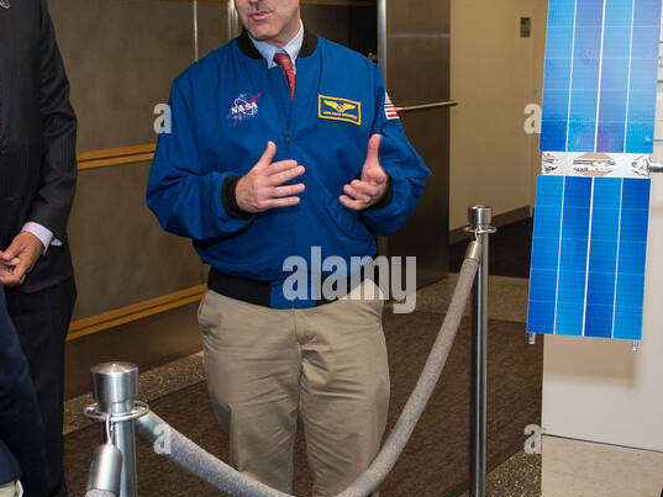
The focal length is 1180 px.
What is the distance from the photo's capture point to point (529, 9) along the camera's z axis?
31.8 ft

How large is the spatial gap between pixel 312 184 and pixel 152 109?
9.36 feet

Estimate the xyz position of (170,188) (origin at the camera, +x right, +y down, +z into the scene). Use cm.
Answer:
(-35, -13, 256)

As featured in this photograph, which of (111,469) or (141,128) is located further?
(141,128)

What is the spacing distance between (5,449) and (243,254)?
3.18ft

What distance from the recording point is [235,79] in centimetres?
258

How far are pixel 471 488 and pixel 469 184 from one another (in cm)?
564

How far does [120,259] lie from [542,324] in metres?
3.03

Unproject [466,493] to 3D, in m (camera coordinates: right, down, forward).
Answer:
(0.43, 0.79, 3.73)

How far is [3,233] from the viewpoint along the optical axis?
108 inches

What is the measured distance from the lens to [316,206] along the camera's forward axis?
2503 mm

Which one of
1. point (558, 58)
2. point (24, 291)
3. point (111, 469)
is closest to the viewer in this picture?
point (111, 469)

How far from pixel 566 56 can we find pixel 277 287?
0.76 m

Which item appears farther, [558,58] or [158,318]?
[158,318]

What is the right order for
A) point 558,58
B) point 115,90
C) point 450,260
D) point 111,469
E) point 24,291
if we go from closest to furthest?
point 111,469
point 558,58
point 24,291
point 115,90
point 450,260

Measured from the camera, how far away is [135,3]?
5.11 m

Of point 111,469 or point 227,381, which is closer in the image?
point 111,469

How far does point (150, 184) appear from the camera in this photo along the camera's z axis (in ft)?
8.44

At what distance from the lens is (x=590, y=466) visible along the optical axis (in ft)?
11.3

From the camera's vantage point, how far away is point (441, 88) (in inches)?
286

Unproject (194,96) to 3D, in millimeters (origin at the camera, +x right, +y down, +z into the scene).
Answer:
(-298, -328, 2594)

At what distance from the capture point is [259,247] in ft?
8.19

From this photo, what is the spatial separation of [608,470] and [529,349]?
6.91 feet
